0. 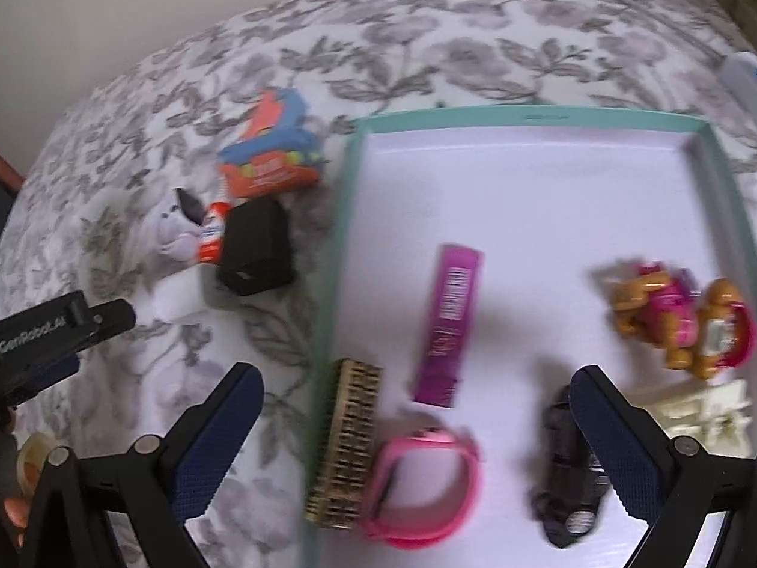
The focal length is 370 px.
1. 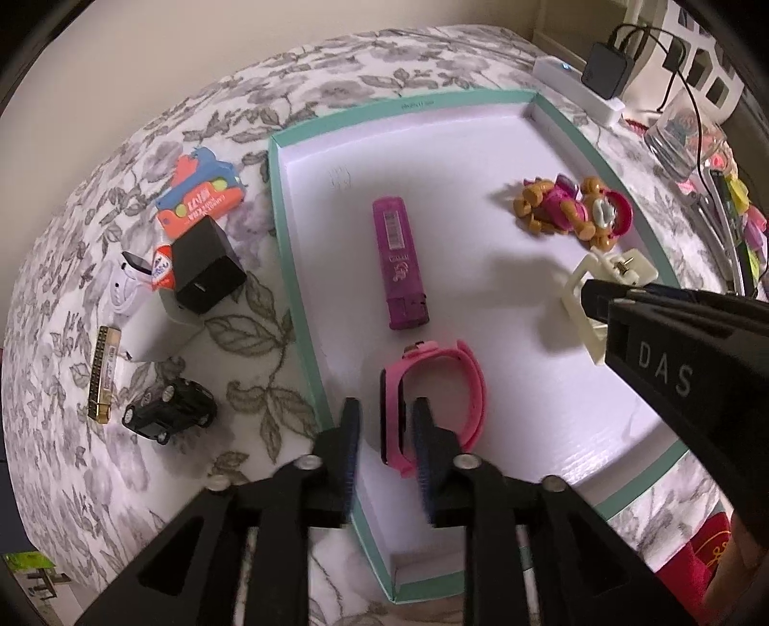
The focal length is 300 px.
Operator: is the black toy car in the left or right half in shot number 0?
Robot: right
